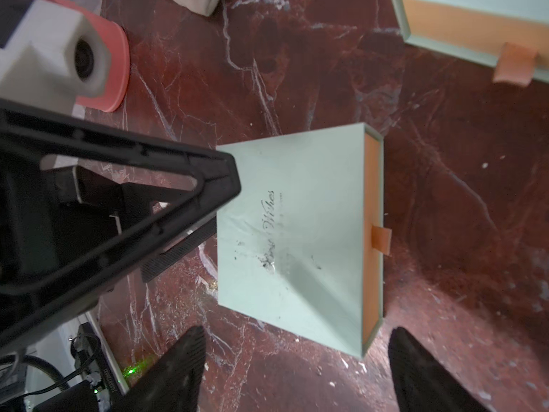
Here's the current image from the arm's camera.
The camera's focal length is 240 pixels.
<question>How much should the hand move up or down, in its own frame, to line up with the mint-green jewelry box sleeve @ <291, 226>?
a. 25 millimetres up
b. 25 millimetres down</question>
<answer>a. 25 millimetres up</answer>
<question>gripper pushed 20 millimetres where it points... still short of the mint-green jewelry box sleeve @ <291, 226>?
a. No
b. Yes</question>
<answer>b. Yes</answer>
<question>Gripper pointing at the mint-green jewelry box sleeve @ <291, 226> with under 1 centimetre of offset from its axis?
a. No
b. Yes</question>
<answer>a. No</answer>
